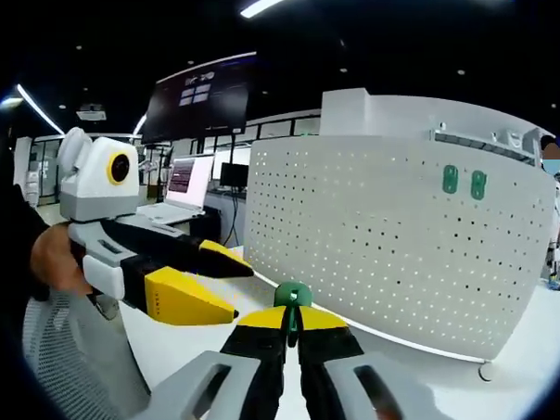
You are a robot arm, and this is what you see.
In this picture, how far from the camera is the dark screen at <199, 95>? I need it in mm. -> It's roughly 651 mm from the lens.
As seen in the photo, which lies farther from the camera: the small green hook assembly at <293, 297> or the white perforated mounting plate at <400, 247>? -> That's the white perforated mounting plate.
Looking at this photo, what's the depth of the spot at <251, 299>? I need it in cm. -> Depth: 41.2 cm.
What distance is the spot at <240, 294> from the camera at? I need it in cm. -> Roughly 42.8 cm.
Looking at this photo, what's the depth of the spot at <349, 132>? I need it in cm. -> I'd say 255.3 cm.
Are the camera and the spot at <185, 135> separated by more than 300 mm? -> Yep.
